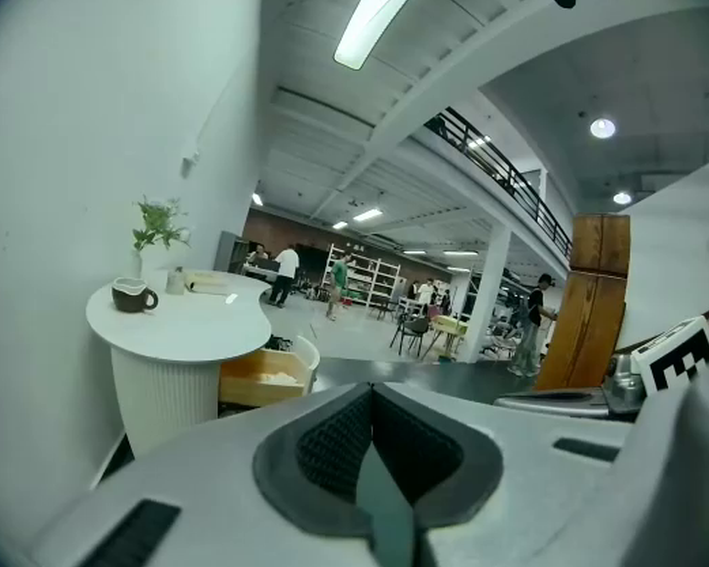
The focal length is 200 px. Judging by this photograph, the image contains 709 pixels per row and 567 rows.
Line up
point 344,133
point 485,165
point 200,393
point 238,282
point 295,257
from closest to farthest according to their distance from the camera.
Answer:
point 200,393 → point 238,282 → point 344,133 → point 485,165 → point 295,257

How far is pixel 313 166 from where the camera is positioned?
10.824ft

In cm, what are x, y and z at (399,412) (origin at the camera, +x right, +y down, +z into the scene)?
(2.0, 5.9, 8.3)

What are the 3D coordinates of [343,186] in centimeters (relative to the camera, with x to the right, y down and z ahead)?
(-21.0, -176.8, 353.9)

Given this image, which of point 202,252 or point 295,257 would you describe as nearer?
point 202,252

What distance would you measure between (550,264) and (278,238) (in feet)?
22.709

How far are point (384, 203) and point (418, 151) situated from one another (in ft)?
7.100

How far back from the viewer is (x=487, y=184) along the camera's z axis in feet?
7.848

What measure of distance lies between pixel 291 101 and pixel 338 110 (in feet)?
1.610

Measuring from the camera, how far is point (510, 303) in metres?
3.240

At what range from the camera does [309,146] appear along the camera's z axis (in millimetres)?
2691

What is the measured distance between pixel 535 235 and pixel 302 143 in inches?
178.31

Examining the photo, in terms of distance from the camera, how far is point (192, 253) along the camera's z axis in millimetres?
1169

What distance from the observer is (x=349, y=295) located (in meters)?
5.560

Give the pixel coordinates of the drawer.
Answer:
[257,380]

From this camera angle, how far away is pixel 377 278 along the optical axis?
5548mm

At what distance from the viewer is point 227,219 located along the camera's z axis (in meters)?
1.775

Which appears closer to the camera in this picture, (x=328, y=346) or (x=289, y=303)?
(x=328, y=346)
